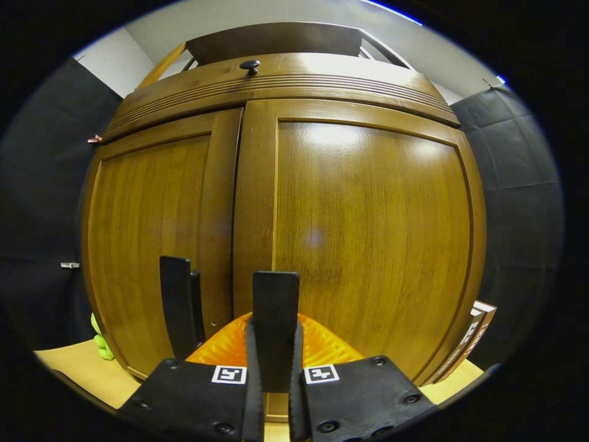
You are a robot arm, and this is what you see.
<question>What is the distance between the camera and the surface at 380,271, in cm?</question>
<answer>15.8 centimetres</answer>
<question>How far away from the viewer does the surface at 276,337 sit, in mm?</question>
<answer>104 millimetres</answer>
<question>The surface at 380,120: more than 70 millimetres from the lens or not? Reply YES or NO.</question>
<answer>YES</answer>
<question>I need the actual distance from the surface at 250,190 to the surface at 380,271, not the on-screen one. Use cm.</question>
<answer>14.0 centimetres</answer>
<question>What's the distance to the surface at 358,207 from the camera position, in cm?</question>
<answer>16.3 centimetres</answer>
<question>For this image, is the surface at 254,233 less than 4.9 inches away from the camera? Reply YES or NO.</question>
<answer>NO</answer>
